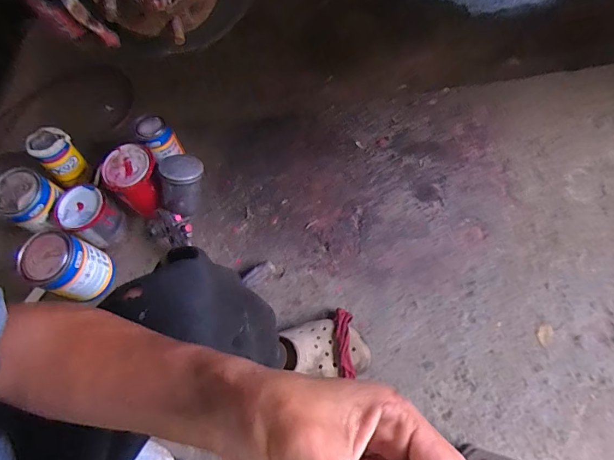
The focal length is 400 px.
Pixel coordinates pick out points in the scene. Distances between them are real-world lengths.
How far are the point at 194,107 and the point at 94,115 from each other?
31.9 cm

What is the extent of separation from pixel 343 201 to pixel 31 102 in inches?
42.27

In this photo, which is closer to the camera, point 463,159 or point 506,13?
point 463,159

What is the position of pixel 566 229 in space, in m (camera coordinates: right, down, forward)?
(0.526, -0.002, 0.824)

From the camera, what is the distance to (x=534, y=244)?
80.7 cm

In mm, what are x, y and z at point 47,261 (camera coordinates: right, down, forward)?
(-470, 57, 708)

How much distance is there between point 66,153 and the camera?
834 millimetres

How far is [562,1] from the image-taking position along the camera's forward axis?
1.374 metres

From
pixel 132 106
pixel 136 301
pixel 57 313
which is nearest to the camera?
pixel 57 313

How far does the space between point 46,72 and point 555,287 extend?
138.1 centimetres

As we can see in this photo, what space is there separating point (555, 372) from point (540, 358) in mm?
30

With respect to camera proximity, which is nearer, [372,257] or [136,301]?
[136,301]

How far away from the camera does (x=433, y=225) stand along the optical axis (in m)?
0.835

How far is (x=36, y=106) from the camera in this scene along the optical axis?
1.226 metres

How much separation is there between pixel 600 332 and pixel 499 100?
1.857 ft

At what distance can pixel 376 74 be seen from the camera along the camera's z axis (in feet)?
4.024

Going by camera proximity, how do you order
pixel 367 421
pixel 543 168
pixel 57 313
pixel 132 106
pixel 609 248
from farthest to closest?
pixel 132 106 → pixel 543 168 → pixel 609 248 → pixel 57 313 → pixel 367 421

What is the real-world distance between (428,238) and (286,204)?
0.306 meters

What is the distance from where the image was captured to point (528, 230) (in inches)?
32.41

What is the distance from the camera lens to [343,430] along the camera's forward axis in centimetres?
16.9

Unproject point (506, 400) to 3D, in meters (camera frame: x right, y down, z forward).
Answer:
(0.337, 0.289, 0.688)

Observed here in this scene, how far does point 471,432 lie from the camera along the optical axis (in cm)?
67.0

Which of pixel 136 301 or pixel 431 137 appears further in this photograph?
pixel 431 137
